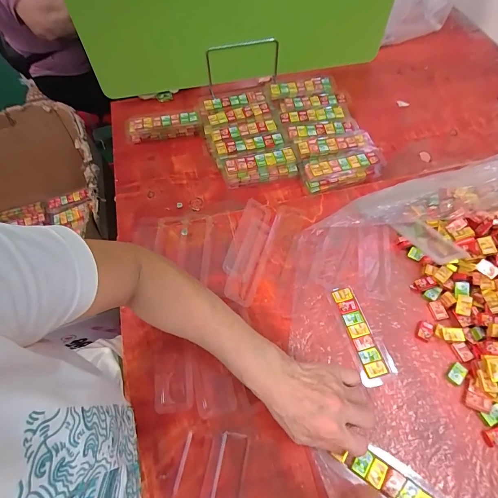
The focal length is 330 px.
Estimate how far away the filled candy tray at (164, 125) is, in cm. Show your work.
Edges: (127, 131), (200, 121)
Real span ≈ 14.1 cm
Span in the image = sqrt((200 - 127)^2 + (131 - 121)^2) = 74 px
Depth = focal length * real span / span in the image = 330 * 14.1 / 74 = 62.9 cm
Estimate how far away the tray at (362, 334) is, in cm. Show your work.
Edges: (347, 287), (382, 384)
Real span ≈ 13.8 cm
Span in the image = sqrt((382 - 347)^2 + (384 - 287)^2) = 103 px
Depth = focal length * real span / span in the image = 330 * 13.8 / 103 = 44.2 cm
